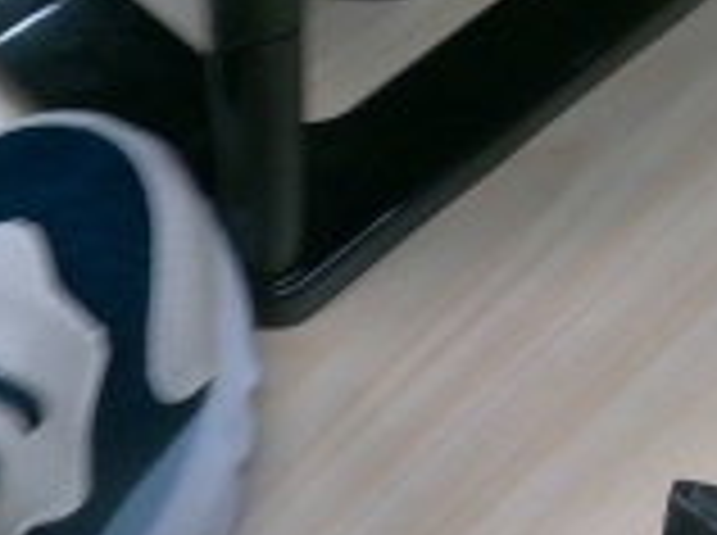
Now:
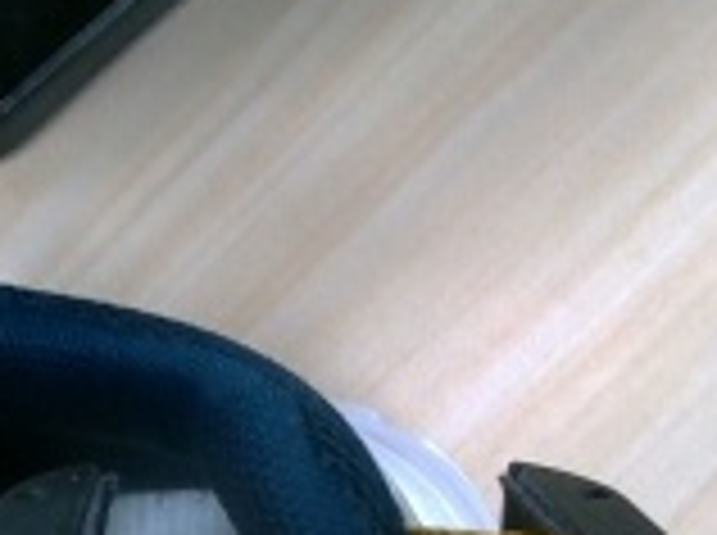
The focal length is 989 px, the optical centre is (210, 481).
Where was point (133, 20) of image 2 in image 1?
[418, 211]
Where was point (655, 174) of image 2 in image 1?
out of view
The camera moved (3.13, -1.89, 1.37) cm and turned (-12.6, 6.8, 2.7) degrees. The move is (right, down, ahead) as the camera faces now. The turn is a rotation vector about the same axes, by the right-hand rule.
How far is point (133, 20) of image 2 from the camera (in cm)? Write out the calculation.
Same point in image 1: (418, 211)
Lens distortion: small
Without the rotation = (418, 211) rotated by (12.6, -6.8, -2.7) degrees = (292, -42)
Parallax in x = 292 - 133 = 159 px
Pixels from centre = 292 - 210 = 82 px
Depth = (focal length × move right - pixels from centre × move ahead) / parallax = (989 × 3.13 - 82 × 1.37) / 159 = (3095.57 - 112.34) / 159 = 2983.23 / 159 = 18.8 cm
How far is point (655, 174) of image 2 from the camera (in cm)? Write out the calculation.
Same point in image 1: out of view, so can't triangulate
Depth ≈ 19.5 cm
